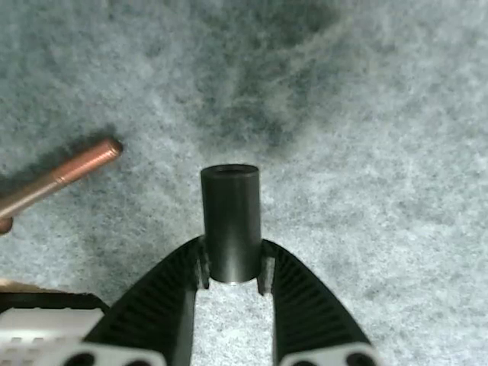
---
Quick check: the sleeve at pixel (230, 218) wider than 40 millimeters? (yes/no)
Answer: No
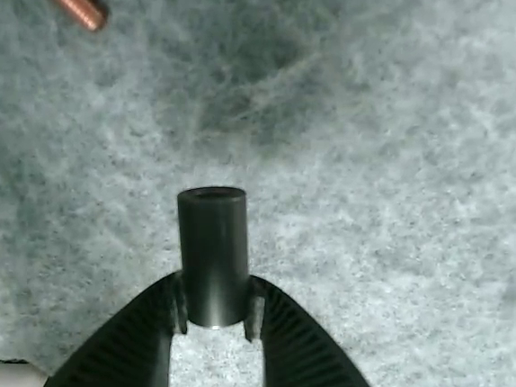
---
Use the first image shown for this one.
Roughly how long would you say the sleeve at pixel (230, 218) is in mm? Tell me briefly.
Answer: At full length, the sleeve at pixel (230, 218) measures close to 40 millimeters.
